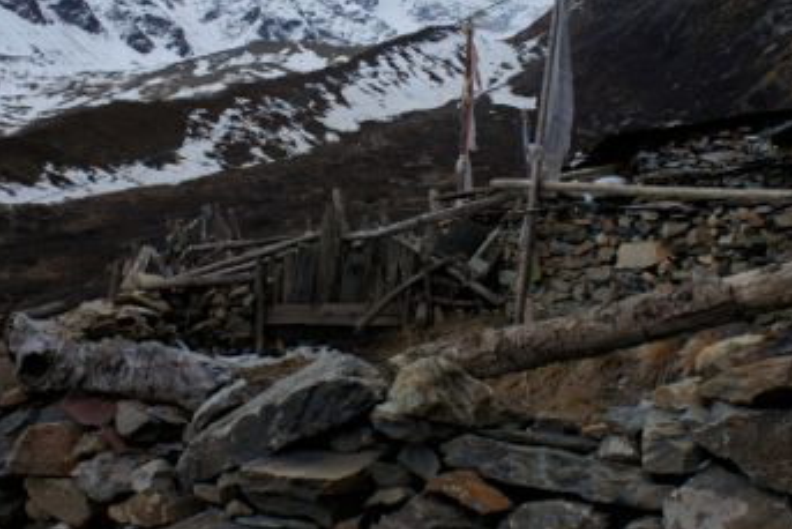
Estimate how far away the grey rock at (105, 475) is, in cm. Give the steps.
Edges: (72, 473), (133, 473)
Physical span: about 28.2 cm
Apparent span = 133 - 72 = 61 px
Focal length: about 880 px
Distance = focal length * physical span / apparent span = 880 * 28.2 / 61 = 406.8 cm
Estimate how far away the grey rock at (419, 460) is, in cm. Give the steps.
Edges: (398, 462), (441, 462)
Physical span: about 15.7 cm
Apparent span = 441 - 398 = 43 px
Distance = focal length * physical span / apparent span = 880 * 15.7 / 43 = 321.3 cm
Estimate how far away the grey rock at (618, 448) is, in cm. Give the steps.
Edges: (598, 447), (640, 453)
Physical span: about 13.8 cm
Apparent span = sqrt((640 - 598)^2 + (453 - 447)^2) = 42 px
Distance = focal length * physical span / apparent span = 880 * 13.8 / 42 = 289.1 cm
